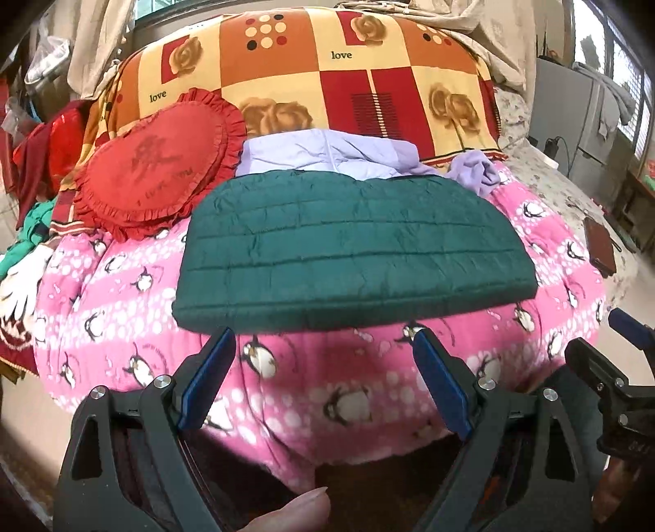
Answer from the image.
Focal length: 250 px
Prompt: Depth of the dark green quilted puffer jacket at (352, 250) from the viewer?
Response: 0.250 m

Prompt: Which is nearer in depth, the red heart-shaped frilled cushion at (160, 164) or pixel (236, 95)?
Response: the red heart-shaped frilled cushion at (160, 164)

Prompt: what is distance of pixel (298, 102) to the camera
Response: 0.530 m

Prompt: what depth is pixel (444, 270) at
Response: 0.244 m

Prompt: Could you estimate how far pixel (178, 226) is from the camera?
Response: 0.428 m

